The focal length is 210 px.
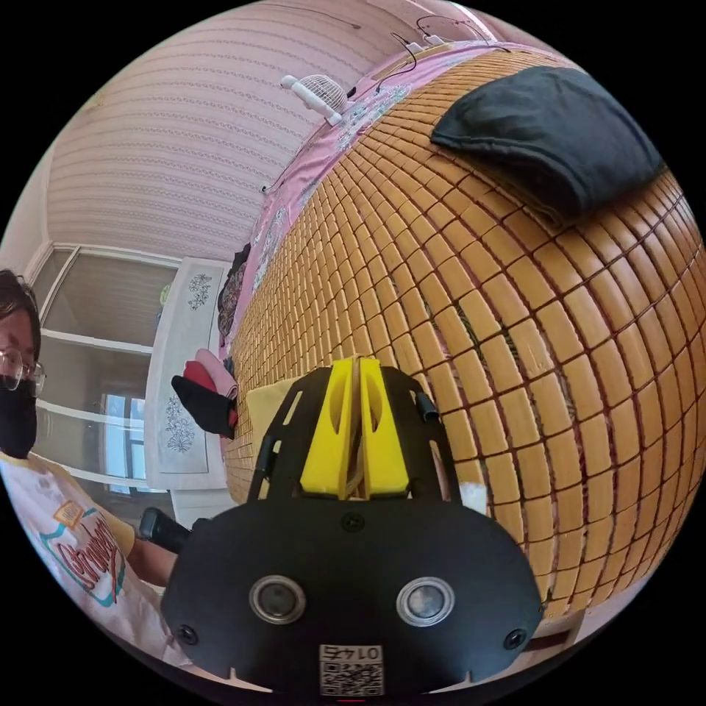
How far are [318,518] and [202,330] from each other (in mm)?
1553

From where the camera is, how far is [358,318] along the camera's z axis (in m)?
0.217

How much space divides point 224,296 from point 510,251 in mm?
1252

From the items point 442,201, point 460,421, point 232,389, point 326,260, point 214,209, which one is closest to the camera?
point 460,421

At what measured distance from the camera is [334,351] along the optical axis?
0.795 ft

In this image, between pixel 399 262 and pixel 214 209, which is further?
pixel 214 209

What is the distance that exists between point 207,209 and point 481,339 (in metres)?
1.821

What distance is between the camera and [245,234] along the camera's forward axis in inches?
52.25

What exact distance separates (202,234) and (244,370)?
1447 millimetres

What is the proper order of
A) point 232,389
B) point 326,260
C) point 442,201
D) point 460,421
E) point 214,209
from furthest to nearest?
point 214,209 > point 232,389 > point 326,260 > point 442,201 > point 460,421

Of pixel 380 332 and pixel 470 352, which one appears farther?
pixel 380 332

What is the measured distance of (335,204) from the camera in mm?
301

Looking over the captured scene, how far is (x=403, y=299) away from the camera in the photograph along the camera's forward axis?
0.176 m

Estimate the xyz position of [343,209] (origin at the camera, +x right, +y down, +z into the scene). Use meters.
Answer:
(-0.018, -0.242, 0.280)

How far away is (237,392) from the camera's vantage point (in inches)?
26.15

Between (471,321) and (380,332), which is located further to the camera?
(380,332)

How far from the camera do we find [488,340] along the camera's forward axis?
0.118 meters

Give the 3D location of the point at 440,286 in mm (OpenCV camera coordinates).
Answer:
(68, -58, 147)

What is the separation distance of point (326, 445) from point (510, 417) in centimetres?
11.0

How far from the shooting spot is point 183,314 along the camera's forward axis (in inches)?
44.70

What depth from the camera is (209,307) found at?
49.70 inches

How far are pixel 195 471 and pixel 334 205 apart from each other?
53.15 inches

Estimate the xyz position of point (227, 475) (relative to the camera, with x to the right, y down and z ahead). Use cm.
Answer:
(-65.2, 58.9, 85.1)
